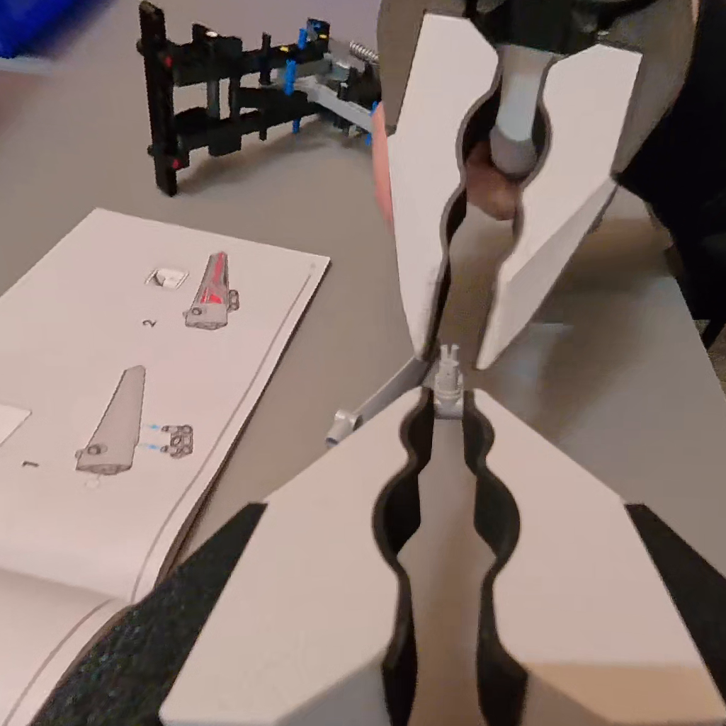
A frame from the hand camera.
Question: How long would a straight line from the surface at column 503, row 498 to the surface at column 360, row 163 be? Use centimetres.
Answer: Roughly 33.4 centimetres.

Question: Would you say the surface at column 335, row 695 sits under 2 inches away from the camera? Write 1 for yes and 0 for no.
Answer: 0

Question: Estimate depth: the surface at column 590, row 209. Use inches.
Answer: Roughly 6.4 inches.

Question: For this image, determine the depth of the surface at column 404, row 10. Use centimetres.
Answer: Roughly 19.2 centimetres.

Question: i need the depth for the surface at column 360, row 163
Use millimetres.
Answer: Roughly 394 millimetres.

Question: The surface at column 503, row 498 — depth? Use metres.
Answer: Roughly 0.094 metres.

